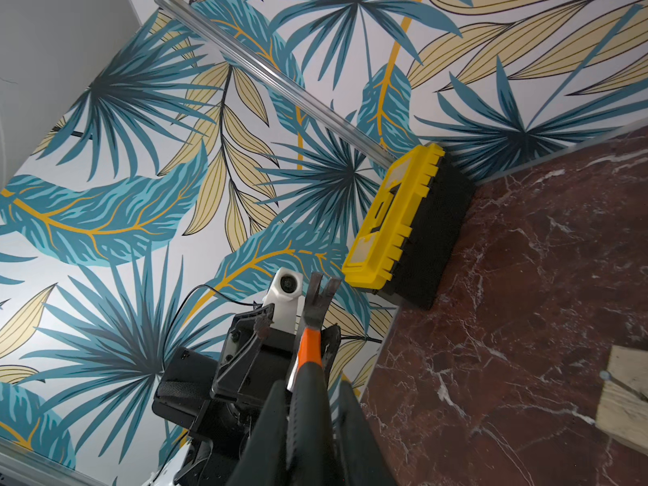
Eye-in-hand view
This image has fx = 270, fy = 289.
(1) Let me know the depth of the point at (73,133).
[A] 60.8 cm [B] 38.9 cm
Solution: A
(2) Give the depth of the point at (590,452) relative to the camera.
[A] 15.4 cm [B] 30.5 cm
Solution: B
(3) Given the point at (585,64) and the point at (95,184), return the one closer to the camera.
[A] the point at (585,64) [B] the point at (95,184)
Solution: A
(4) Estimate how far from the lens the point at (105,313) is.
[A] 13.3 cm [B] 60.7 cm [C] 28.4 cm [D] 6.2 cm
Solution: B
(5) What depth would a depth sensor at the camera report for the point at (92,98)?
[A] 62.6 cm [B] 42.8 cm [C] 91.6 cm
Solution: A
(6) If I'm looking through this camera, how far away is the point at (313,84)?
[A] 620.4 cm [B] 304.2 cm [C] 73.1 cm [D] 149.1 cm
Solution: C
